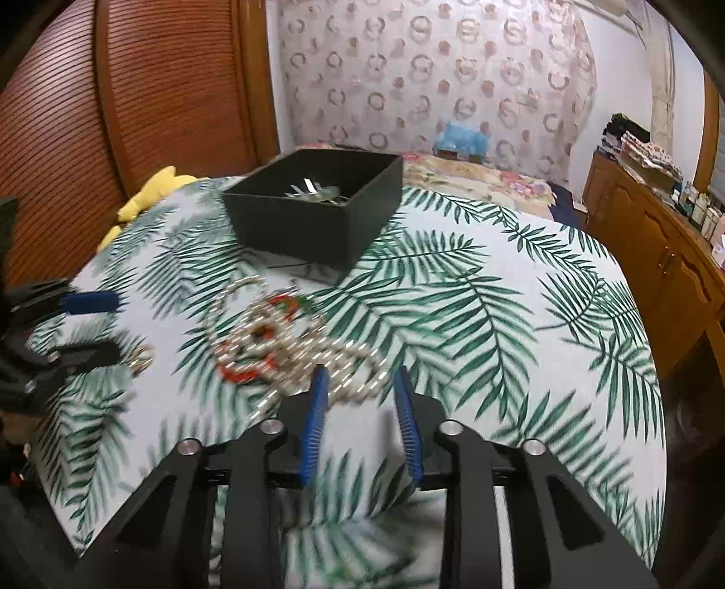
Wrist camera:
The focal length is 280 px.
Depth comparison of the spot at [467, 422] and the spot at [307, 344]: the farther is the spot at [307, 344].
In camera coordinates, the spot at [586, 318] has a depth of 6.7 in.
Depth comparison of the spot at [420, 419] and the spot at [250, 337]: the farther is the spot at [250, 337].
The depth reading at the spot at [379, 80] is 59.1 in.
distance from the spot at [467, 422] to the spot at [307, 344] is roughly 3.9 in
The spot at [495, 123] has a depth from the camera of 57.1 in.
